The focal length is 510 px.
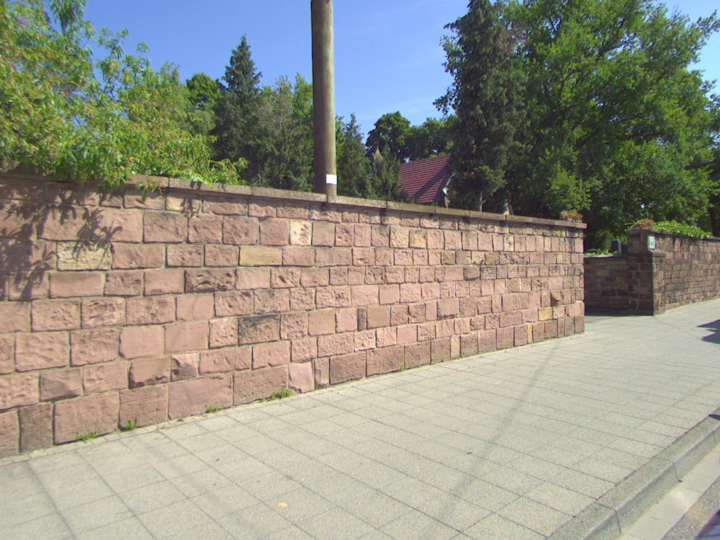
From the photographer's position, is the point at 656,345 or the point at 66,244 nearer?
the point at 66,244

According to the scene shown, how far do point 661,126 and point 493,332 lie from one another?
3411cm

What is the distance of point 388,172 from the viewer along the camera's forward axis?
29245mm

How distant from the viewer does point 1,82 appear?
3157mm

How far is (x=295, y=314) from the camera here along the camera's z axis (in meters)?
5.02

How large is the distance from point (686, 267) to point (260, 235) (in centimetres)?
1446

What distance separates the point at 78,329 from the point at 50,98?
1817mm

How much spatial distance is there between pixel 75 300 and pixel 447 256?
178 inches

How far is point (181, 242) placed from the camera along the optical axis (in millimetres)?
4204

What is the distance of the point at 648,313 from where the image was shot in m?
13.1

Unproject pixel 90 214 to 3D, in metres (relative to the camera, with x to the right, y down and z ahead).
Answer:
(-2.03, -0.40, 3.70)

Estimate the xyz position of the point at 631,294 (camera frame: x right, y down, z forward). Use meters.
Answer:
(7.03, 0.61, 13.72)

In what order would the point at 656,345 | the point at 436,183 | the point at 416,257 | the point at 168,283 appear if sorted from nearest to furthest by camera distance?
the point at 168,283, the point at 416,257, the point at 656,345, the point at 436,183

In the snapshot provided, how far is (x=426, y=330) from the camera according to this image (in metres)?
6.42

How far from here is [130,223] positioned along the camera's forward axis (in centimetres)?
389

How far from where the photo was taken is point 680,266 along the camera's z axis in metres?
14.7

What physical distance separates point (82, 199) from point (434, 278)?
4.21 metres

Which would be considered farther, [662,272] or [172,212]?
[662,272]

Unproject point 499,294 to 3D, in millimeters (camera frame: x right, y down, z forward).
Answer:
(2039, 342, 7631)

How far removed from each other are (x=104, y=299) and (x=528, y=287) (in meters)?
6.40

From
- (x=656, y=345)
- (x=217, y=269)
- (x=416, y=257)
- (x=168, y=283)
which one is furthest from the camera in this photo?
(x=656, y=345)

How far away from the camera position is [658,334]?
30.8 feet

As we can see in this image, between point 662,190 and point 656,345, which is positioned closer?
point 656,345
